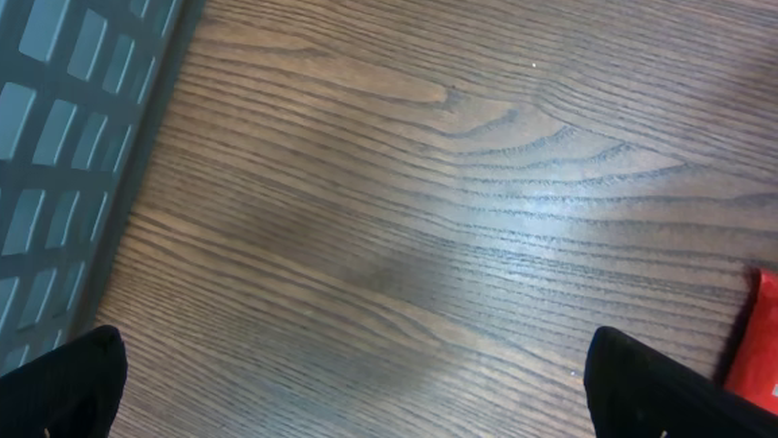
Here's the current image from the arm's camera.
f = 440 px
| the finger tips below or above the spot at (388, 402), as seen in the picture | Above. |
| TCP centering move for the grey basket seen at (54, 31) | Left by 102 millimetres, up by 57 millimetres. |
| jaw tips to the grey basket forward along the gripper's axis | 90 millimetres. |
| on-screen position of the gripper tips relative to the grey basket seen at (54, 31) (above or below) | Below. |
